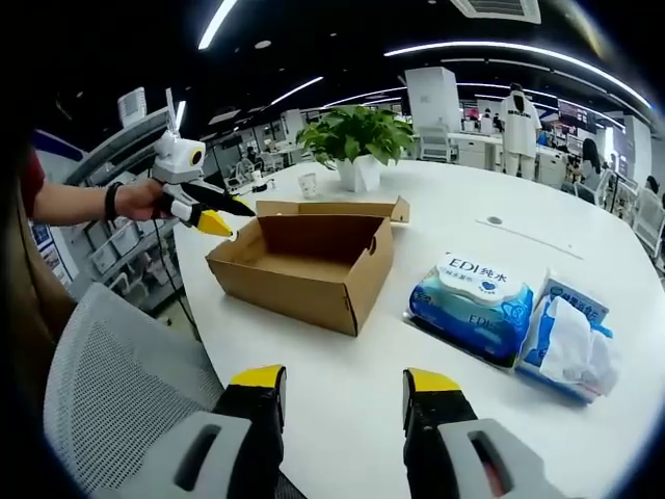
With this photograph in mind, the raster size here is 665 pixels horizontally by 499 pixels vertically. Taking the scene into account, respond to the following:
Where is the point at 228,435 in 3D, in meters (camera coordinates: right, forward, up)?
(-0.037, 0.048, -0.054)

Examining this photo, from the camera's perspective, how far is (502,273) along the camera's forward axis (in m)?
0.20

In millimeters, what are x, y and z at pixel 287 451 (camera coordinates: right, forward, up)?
(-57, 157, -183)

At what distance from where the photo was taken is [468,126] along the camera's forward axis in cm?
389.2

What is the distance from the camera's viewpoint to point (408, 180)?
2.494ft

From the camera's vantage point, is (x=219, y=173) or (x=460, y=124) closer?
(x=219, y=173)

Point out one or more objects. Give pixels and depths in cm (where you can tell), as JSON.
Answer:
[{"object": "blue-and-white wipes pack", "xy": [473, 301], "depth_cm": 19.6}, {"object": "grey mesh chair", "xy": [114, 385]}, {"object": "box", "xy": [301, 260], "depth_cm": 42.8}]

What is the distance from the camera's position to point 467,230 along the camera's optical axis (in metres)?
0.42

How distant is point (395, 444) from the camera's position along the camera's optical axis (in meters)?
0.15

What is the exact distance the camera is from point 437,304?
22.7 cm

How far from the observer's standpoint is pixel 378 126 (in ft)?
1.89

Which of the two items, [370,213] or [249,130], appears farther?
[249,130]

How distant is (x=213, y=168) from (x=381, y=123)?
20.737 feet

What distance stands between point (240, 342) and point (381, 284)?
228 millimetres

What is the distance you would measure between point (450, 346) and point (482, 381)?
0.06 meters

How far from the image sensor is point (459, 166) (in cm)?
87.6

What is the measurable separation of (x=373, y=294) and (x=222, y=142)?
684.1cm

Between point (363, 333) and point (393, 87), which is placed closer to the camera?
point (363, 333)
